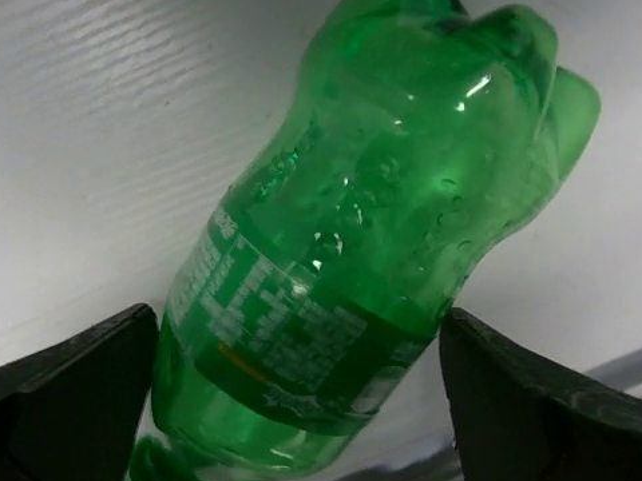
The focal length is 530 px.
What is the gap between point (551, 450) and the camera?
0.08m

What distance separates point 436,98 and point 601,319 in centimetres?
10.9

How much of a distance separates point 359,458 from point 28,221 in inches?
5.07

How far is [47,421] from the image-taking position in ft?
0.29

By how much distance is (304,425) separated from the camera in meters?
0.12

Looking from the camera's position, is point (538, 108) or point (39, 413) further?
point (538, 108)

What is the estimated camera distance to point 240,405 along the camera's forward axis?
4.45 inches

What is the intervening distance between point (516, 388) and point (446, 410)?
0.09 m

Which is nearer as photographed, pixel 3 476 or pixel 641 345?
pixel 3 476

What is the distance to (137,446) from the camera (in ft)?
0.44

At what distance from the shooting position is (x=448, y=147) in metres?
0.10

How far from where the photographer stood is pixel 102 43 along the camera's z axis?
0.14m

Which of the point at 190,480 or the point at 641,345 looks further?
the point at 641,345

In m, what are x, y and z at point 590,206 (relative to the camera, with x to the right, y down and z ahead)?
(0.081, -0.010, 0.159)

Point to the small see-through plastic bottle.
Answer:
[365,267]

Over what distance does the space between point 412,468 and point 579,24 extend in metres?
0.15

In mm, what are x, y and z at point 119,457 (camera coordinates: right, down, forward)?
(-47, 51, 119)

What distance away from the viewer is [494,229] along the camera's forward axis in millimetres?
117
